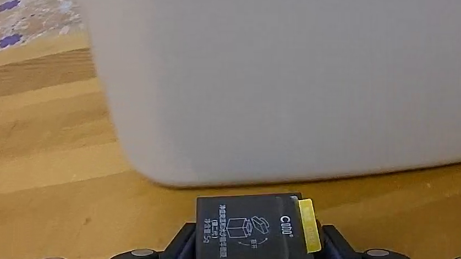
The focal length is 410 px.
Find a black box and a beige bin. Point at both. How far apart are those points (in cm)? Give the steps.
Black box: pixel (254, 258), depth ≈ 12.2 cm
Beige bin: pixel (278, 30), depth ≈ 12.4 cm
Offset across the image ≈ 7.1 cm
Depth offset = 12.4 - 12.2 = 0.2 cm
Distance = √(offset across the image² + depth offset²) = √(7.1² + 0.2²) = 7.1 cm
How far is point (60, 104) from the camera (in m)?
0.244
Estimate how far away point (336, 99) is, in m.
0.150
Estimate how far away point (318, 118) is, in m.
0.156
